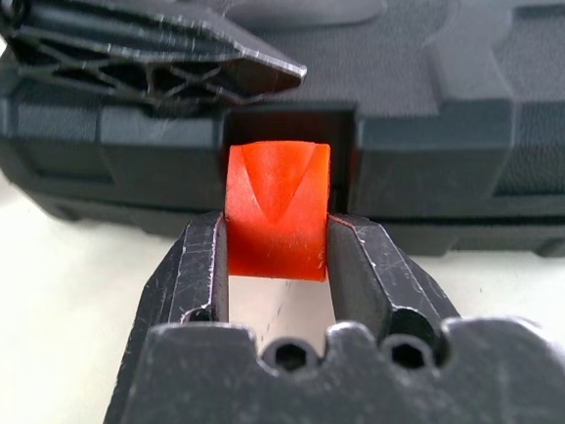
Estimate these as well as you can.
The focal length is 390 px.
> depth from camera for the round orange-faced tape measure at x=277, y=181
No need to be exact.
about 10cm
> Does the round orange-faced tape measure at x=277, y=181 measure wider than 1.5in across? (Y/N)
N
